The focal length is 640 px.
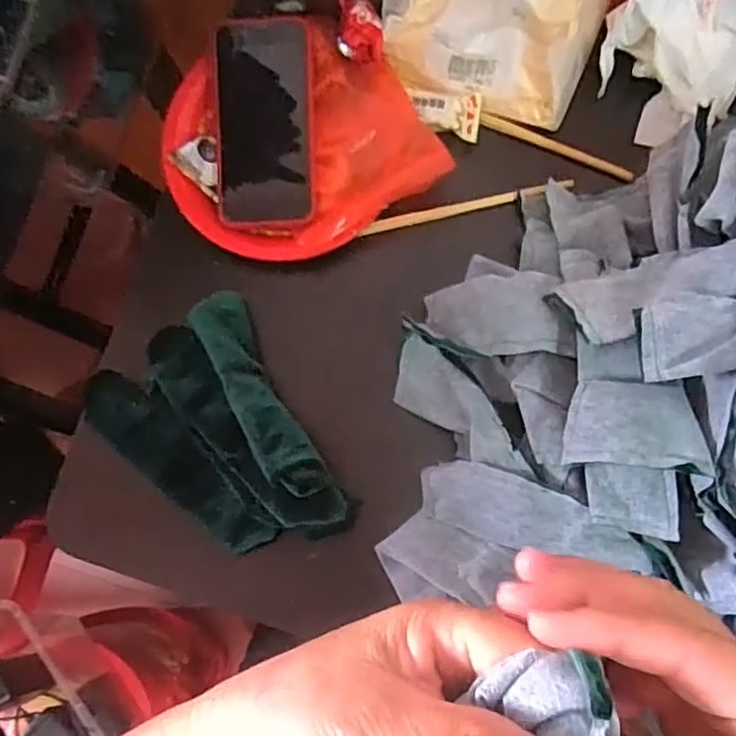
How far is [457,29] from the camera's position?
468 millimetres

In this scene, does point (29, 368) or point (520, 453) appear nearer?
point (520, 453)

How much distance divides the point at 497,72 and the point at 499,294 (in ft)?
0.571

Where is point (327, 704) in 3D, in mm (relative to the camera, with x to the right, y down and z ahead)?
(-11, 93, 163)

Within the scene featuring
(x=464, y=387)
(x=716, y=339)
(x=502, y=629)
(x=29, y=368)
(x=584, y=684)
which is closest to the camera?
(x=584, y=684)

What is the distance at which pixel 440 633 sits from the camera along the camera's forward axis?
17.9cm

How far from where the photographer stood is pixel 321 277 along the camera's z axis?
0.488 m

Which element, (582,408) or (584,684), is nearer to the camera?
(584,684)

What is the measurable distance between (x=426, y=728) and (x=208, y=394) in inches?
12.54

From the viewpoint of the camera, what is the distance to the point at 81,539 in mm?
461

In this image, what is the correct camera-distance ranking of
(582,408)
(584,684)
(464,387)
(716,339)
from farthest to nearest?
(464,387) → (582,408) → (716,339) → (584,684)

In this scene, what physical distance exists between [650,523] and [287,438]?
9.09 inches

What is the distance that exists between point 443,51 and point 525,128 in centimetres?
7.7

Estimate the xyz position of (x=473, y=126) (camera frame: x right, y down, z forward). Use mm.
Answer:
(78, -164, 494)

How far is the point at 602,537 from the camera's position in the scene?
38.3 cm

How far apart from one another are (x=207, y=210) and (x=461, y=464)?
0.254m

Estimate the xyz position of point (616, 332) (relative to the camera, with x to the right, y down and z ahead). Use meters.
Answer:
(0.139, -0.017, 0.358)

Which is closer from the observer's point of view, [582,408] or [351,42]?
[582,408]

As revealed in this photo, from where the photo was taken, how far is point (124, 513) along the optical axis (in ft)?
1.529

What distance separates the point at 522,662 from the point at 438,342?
0.295 m

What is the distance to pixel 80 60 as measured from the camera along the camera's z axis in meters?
0.495

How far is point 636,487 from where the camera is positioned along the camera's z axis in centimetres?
36.4

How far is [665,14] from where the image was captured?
0.458 metres
